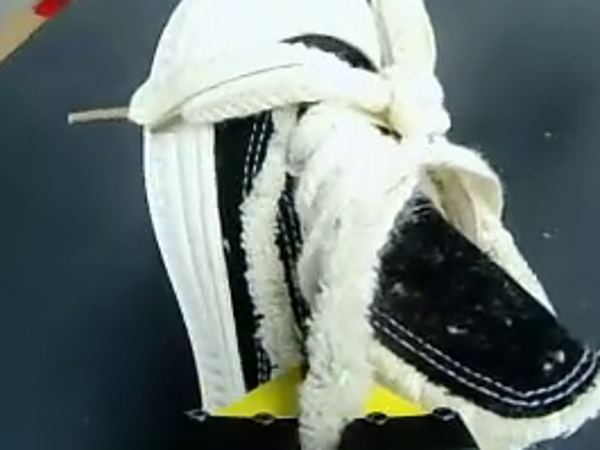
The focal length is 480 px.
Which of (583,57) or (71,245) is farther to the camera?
(583,57)

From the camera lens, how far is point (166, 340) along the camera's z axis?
0.999 ft

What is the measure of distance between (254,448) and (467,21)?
454mm

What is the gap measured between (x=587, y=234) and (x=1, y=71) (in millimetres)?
546

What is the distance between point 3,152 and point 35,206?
0.066 m

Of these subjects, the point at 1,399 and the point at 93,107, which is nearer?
the point at 1,399

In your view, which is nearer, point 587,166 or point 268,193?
point 268,193

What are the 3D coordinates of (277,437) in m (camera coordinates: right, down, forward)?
(-0.004, 0.039, 0.081)

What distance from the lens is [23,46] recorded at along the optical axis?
0.384 metres

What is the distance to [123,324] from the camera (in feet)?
1.003

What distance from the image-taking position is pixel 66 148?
34.9 centimetres

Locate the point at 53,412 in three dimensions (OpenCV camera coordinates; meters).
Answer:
(-0.170, 0.131, 0.280)

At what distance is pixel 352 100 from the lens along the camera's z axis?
0.371 feet

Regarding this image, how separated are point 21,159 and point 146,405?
0.718ft

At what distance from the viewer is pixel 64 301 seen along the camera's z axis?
30.8cm

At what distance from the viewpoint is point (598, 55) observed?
1.395ft

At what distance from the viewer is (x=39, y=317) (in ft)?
0.992
